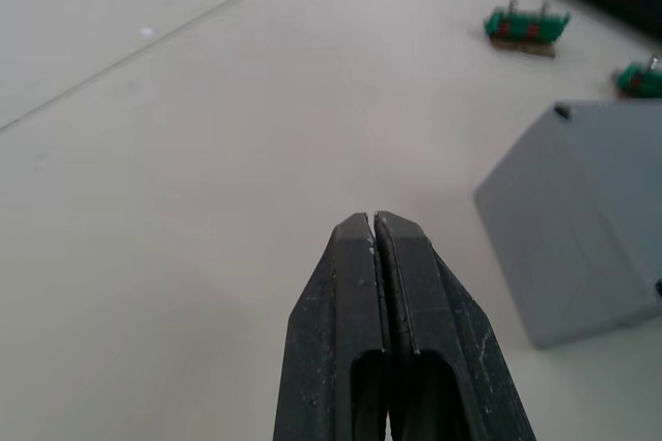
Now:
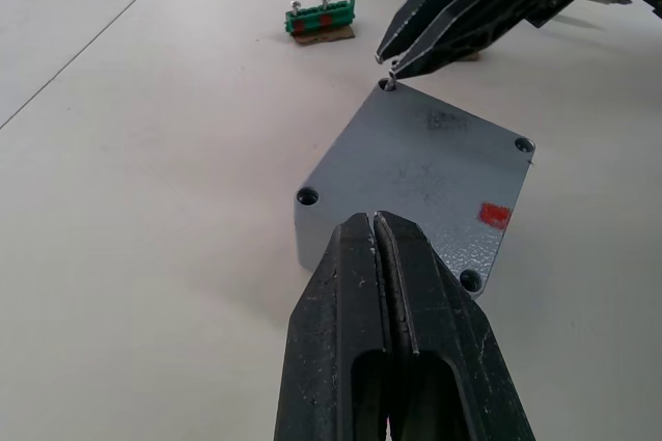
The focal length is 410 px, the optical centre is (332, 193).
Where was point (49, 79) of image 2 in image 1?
[235, 4]
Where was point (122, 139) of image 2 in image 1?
[302, 87]
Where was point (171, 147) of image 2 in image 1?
[352, 112]
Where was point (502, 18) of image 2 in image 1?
out of view
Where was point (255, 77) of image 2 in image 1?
[447, 66]
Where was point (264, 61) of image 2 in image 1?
[457, 53]
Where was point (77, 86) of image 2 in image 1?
[262, 19]
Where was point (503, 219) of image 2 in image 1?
out of view
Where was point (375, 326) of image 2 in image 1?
on the gripper
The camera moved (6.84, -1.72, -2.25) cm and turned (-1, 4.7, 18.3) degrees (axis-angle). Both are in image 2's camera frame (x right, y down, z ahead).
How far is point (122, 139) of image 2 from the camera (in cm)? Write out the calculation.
Same point in image 1: (302, 87)
Lens distortion: small
Corrected for the turn = (302, 87) rotated by (1, -4.7, -18.3) degrees = (235, 98)
Disparity in x = 235 - 122 = 113 px
Pixels from centre = 235 - 332 = -97 px
Depth = (focal length * move right - pixels from centre * move ahead) / disparity = (410 * 6.84 - (-97) * (-2.25)) / 113 = (2804.4 - 218.25) / 113 = 2586.15 / 113 = 22.9 cm
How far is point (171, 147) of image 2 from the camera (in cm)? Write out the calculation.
Same point in image 1: (352, 112)
Lens distortion: small
Corrected for the turn = (352, 112) rotated by (1, -4.7, -18.3) degrees = (291, 108)
Disparity in x = 291 - 171 = 120 px
Pixels from centre = 291 - 332 = -41 px
Depth = (focal length * move right - pixels from centre * move ahead) / disparity = (410 * 6.84 - (-41) * (-2.25)) / 120 = (2804.4 - 92.25) / 120 = 2712.15 / 120 = 22.6 cm
